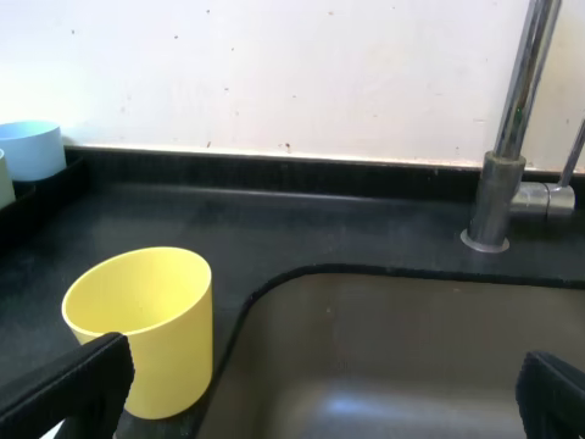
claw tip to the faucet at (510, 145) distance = 33.6 centimeters
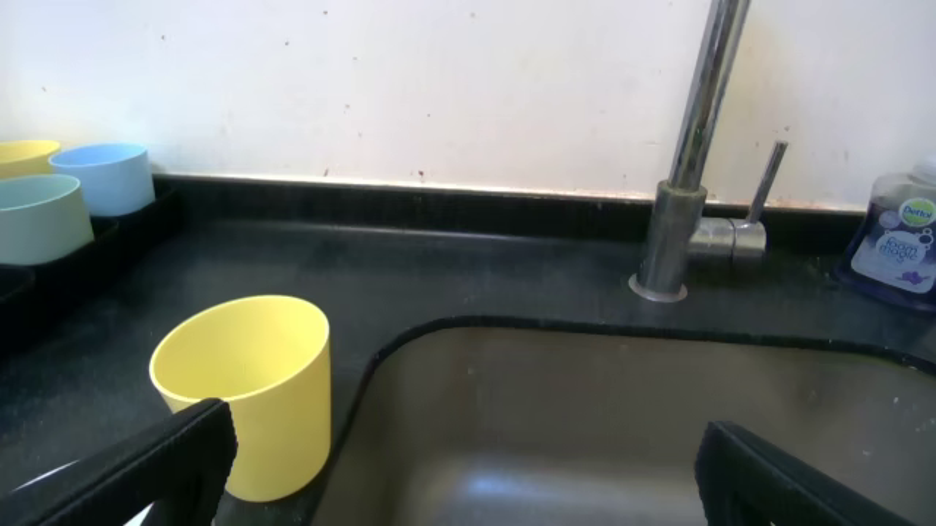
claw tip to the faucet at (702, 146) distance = 33.9 centimeters
